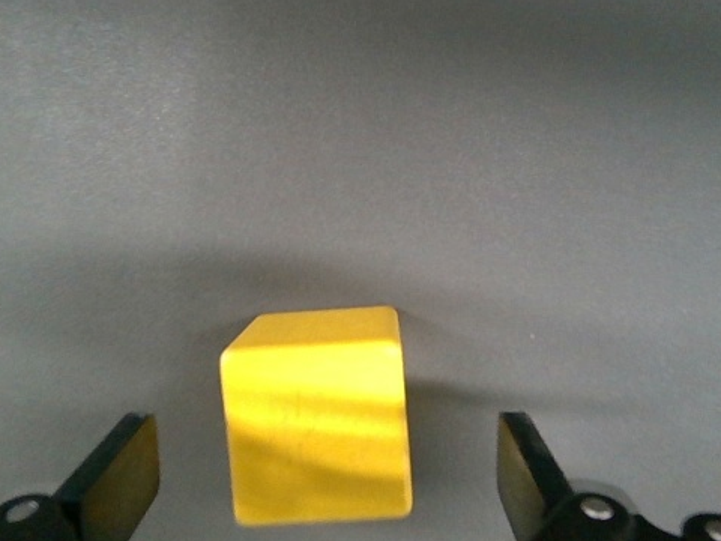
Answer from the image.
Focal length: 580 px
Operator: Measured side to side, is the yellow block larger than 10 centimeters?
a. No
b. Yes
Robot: a
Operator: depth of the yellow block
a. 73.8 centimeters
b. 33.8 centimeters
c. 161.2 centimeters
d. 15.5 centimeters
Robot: d
